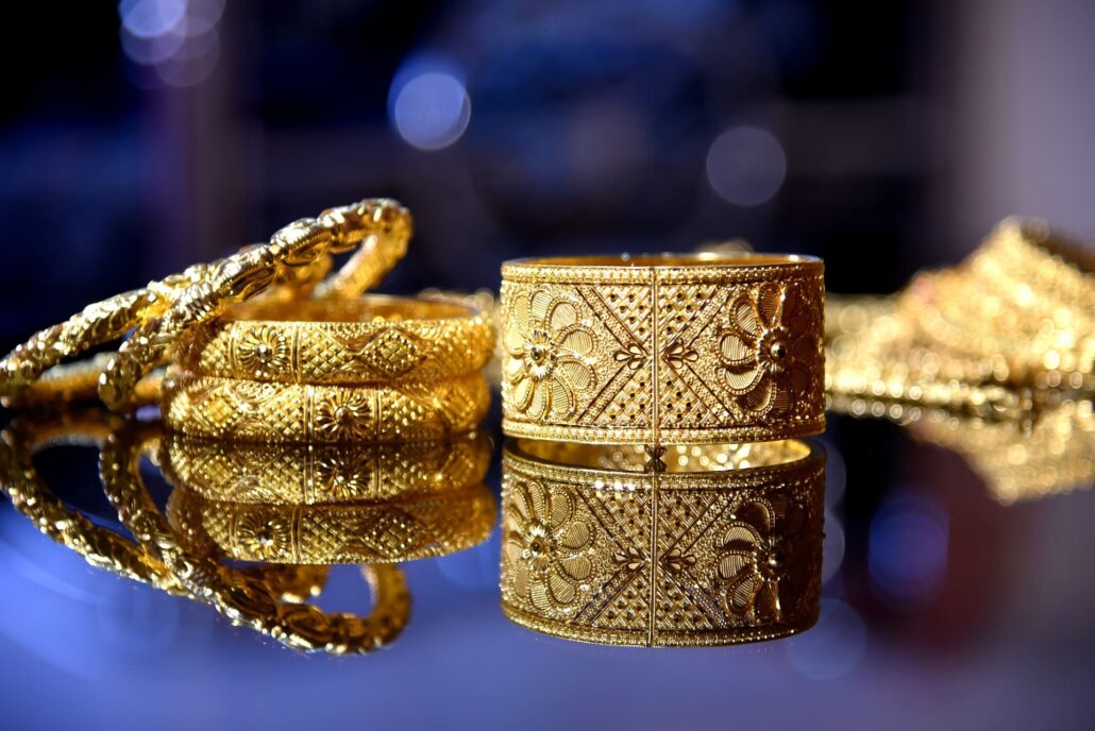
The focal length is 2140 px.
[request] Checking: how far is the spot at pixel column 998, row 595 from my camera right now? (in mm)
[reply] 348 millimeters
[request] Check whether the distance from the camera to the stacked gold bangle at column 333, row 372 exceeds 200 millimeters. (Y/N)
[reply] Y
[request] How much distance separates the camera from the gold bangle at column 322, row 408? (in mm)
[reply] 431 millimeters
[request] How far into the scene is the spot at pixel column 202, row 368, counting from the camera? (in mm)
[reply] 435 millimeters
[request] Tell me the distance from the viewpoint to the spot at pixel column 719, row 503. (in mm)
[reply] 383 millimeters
